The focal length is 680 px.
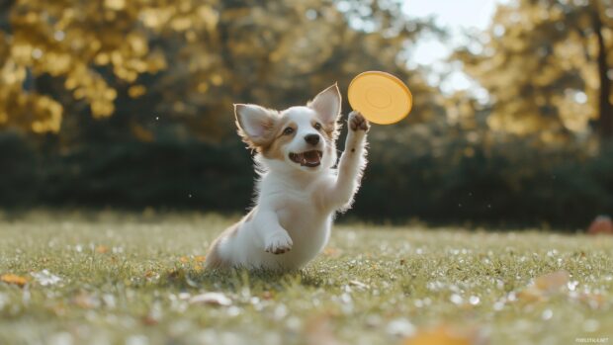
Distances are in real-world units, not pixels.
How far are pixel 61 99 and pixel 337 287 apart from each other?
21.7 m

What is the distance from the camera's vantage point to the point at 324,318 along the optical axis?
2.99 meters

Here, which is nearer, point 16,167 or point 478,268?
point 478,268

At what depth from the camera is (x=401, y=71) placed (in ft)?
75.7

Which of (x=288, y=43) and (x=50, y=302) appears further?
(x=288, y=43)

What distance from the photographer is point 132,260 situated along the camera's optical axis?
6.01 metres

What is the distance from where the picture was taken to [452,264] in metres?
5.47

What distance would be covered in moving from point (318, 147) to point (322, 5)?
1926 centimetres

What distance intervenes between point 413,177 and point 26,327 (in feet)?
51.2

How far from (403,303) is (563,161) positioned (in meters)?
14.4

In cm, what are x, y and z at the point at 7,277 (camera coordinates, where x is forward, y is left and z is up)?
(405, 178, -62)

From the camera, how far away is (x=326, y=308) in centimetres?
327

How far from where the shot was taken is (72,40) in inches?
524

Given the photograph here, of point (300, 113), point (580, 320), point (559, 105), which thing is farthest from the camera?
point (559, 105)

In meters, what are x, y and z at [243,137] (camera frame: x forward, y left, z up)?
(5.45, 0.50, 0.28)

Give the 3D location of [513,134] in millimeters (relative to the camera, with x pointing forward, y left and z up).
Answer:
(17625, -5344, 969)

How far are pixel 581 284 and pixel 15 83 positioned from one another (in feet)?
41.8

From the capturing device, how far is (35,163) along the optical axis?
2078cm

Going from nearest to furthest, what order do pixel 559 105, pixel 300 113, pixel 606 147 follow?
pixel 300 113 → pixel 606 147 → pixel 559 105

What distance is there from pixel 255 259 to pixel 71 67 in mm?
10399

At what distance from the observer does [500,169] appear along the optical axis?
1647 cm

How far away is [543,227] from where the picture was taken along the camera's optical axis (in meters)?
15.7

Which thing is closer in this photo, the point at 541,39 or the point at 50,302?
the point at 50,302
